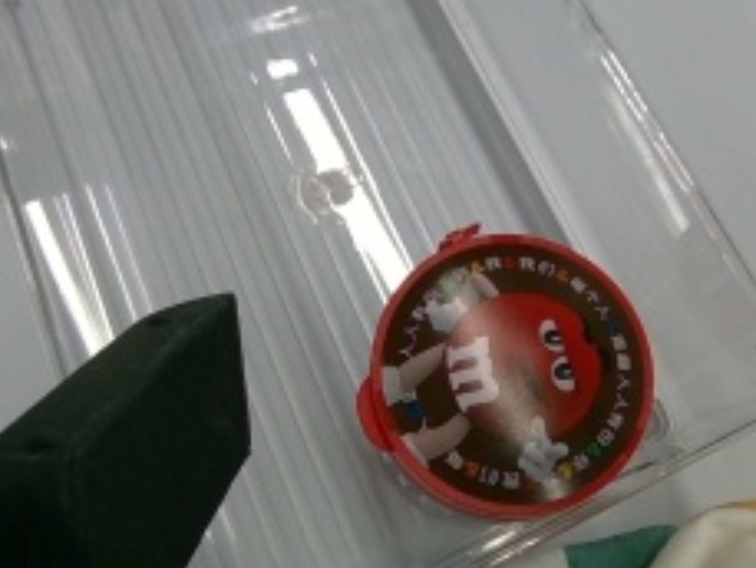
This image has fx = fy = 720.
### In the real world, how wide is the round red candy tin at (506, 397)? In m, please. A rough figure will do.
0.06 m

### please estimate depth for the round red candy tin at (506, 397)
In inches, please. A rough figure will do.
6 in

